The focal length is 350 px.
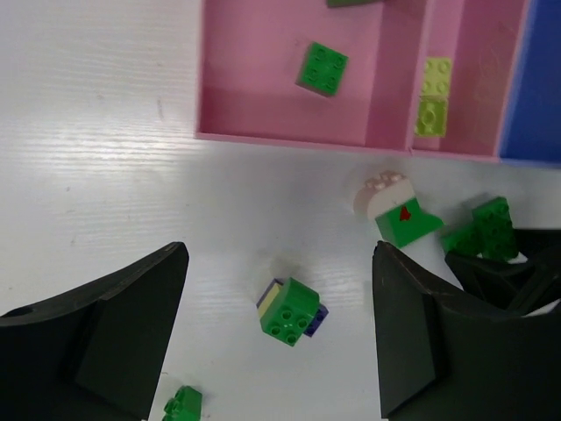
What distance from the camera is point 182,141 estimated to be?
285 millimetres

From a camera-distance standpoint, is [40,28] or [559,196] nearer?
[40,28]

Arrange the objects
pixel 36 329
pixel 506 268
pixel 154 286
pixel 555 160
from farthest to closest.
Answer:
1. pixel 555 160
2. pixel 506 268
3. pixel 154 286
4. pixel 36 329

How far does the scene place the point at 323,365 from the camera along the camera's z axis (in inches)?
13.96

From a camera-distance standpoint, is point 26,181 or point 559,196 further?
point 559,196

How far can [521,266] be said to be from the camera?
0.23 meters

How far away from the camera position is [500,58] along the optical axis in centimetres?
25.7

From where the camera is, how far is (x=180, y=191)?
293 millimetres

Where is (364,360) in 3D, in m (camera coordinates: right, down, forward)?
(0.088, 0.156, 0.362)

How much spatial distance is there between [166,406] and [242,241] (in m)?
0.18

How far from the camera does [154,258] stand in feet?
0.39

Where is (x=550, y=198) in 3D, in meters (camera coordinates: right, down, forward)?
(0.286, -0.016, 0.361)

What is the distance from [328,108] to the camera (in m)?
0.30

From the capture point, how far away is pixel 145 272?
0.10 m

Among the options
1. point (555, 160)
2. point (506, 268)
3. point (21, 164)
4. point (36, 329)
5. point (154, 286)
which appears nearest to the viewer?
point (36, 329)

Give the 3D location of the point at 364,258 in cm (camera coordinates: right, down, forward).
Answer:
(8.2, 4.4, 33.7)

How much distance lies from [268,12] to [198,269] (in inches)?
8.84

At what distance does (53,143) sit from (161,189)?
0.291 feet

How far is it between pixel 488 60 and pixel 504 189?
14.0 centimetres

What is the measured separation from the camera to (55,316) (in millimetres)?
66

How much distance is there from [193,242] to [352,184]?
0.15m

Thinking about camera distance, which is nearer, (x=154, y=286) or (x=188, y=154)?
(x=154, y=286)

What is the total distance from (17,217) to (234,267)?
181mm
